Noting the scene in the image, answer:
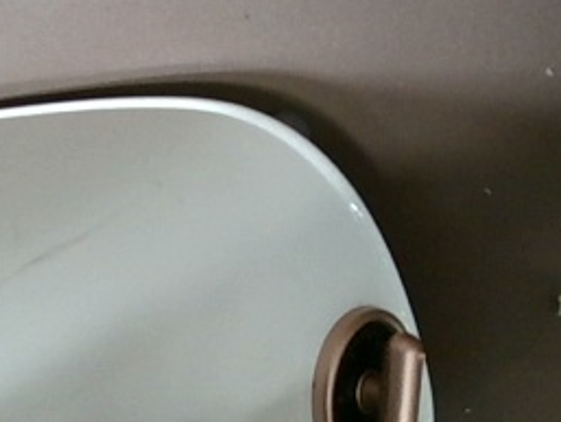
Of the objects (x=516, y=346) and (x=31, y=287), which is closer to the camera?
(x=31, y=287)

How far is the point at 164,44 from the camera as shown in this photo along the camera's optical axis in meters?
0.24

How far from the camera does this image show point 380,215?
22.6 centimetres

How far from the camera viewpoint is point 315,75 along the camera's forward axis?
8.48 inches

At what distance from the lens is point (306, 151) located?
0.672ft

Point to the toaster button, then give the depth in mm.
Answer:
[387,394], 192 mm

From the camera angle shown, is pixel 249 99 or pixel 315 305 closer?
pixel 315 305

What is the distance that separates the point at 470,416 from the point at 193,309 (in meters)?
0.11

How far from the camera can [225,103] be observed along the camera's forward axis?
217 mm

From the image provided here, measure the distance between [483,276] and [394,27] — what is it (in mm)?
68

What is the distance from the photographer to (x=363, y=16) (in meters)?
0.20

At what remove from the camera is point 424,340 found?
0.24 meters

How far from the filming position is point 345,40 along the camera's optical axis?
20.5 cm

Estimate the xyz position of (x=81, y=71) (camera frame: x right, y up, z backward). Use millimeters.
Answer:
(-60, 43, -267)

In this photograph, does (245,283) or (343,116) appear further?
(343,116)

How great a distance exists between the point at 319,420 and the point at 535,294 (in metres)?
0.07

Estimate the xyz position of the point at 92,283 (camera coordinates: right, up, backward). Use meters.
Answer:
(-0.035, -0.014, -0.164)

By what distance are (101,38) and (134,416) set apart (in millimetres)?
136
